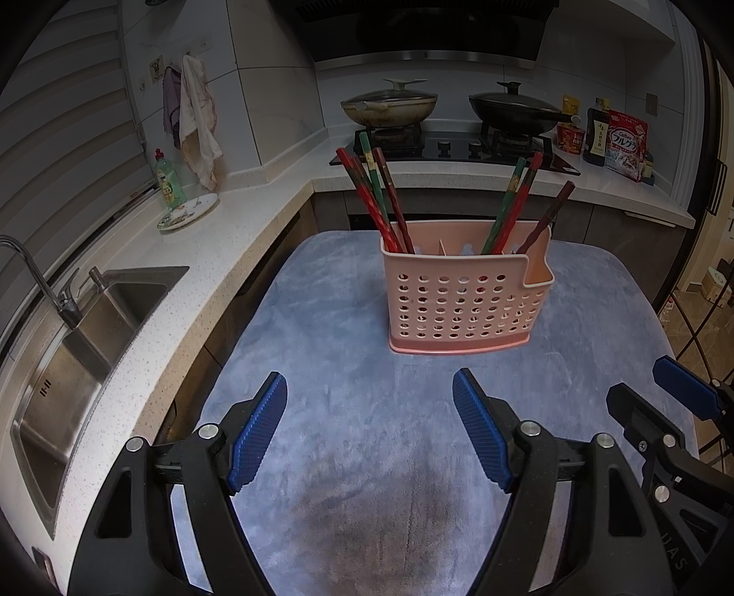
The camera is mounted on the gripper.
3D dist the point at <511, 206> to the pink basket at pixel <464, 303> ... 11 cm.
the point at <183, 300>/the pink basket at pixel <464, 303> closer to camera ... The pink basket at pixel <464, 303>.
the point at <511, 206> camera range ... 25 cm.
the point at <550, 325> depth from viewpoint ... 34 cm.
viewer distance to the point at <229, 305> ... 43 cm.
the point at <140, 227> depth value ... 69 cm.
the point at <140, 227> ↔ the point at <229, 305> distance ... 64 cm.
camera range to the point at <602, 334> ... 31 cm.
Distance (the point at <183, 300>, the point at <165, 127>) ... 60 cm.
